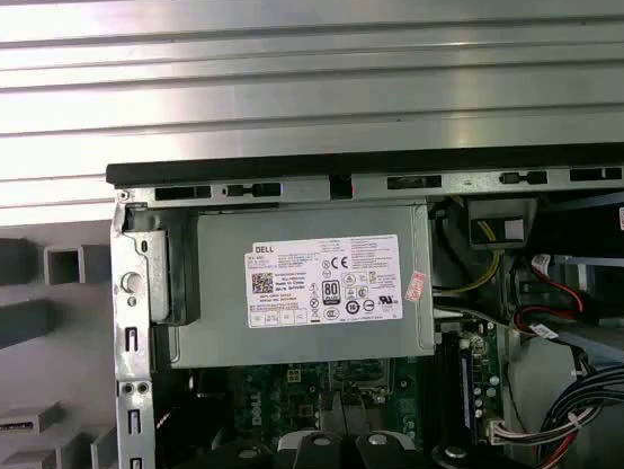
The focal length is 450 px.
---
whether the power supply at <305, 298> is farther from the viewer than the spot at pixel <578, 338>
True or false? False
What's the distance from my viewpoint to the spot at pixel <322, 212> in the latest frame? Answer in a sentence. I'd estimate 22.4 cm.
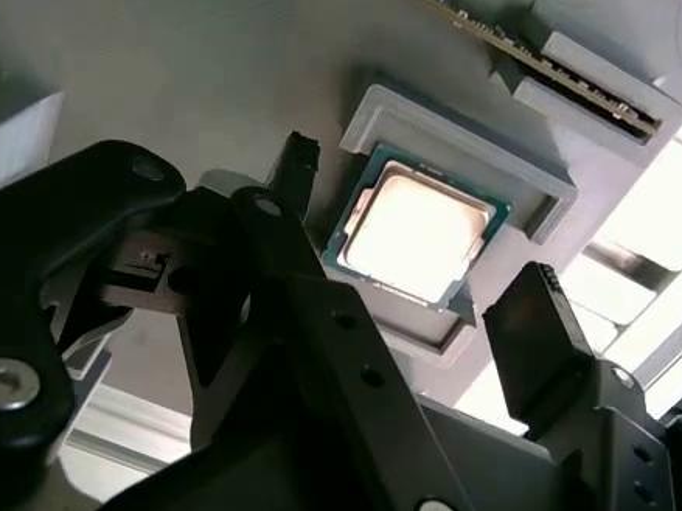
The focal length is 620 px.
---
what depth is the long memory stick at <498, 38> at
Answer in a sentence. That's 12.0 cm.
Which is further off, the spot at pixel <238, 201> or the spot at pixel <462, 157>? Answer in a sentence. The spot at pixel <462, 157> is farther.
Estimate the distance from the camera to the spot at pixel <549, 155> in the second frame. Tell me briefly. Looks like 15.5 cm.
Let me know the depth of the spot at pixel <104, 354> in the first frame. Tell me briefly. 37.2 cm, roughly.
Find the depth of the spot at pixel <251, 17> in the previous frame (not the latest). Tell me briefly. Maybe 38.9 cm.
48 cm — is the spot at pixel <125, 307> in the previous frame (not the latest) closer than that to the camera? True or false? True
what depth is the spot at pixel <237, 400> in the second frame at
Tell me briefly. Estimated at 9.7 cm.
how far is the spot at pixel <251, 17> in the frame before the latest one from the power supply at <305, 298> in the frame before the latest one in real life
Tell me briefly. About 28.1 cm apart.
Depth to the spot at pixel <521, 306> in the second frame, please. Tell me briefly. Depth: 14.7 cm.
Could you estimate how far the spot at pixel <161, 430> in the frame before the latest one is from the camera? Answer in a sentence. Its depth is about 22.4 cm.
